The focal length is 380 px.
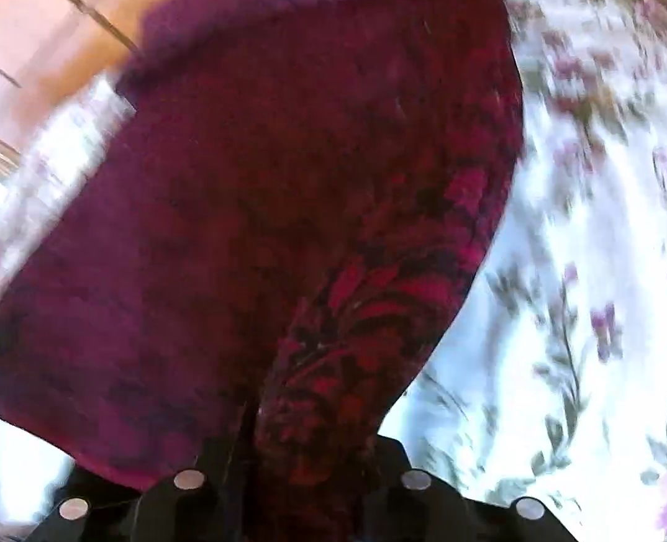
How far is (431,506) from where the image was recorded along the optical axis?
6.3 cm

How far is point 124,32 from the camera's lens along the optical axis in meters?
0.547

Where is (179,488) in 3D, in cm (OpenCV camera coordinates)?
(-3.2, 4.5, 6.6)

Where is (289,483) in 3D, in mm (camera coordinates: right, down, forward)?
(-10, 50, 80)

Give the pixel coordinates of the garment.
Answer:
(273, 198)

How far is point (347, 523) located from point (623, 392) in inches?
4.22

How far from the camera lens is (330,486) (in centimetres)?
8.1

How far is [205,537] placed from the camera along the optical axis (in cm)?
5.9

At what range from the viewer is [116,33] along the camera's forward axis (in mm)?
546

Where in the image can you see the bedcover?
(639,210)

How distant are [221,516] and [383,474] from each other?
3.7cm

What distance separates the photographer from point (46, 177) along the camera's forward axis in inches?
17.54

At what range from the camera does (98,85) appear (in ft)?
1.585

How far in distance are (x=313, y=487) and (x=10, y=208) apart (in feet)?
2.441

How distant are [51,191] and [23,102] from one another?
0.655 metres

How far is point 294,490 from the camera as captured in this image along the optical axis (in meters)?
0.079
